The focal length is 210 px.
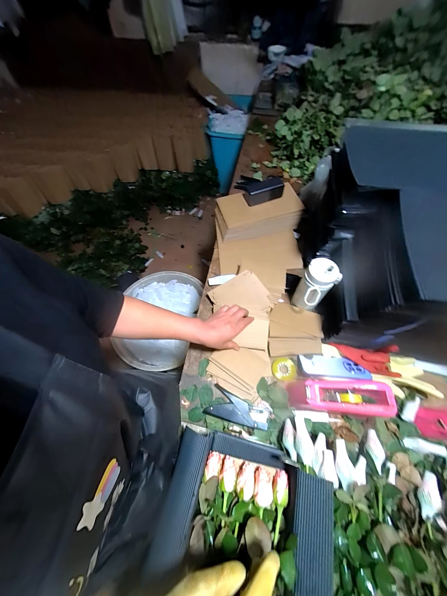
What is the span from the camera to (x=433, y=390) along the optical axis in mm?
483

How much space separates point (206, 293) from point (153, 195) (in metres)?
1.699

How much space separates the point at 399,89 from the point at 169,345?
126.2 cm

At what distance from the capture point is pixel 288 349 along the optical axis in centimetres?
56.6

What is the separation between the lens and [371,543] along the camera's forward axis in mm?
352

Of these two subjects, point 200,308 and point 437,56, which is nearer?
point 200,308

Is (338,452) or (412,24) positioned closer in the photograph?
(338,452)

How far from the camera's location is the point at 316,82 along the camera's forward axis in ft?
3.054

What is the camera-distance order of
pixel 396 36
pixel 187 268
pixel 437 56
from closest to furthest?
pixel 437 56, pixel 396 36, pixel 187 268

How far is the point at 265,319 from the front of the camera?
59.3 centimetres

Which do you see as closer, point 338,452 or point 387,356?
point 338,452

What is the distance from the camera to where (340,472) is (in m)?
0.400

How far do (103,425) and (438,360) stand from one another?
728 mm

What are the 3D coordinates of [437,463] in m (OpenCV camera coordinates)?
(0.470, 0.365, 0.466)

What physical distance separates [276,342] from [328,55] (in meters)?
1.283

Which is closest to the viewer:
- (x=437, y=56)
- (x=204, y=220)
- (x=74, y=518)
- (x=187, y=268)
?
(x=74, y=518)

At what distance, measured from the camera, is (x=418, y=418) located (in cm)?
47.7

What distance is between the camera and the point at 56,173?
5.470ft

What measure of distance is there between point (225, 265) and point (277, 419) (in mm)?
472

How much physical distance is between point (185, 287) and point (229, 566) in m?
1.097

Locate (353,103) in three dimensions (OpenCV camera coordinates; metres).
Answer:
(0.475, -0.711, 0.774)

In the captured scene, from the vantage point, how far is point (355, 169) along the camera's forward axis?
0.535 m

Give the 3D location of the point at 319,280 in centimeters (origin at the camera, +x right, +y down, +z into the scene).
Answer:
(22.4, -4.1, 49.3)
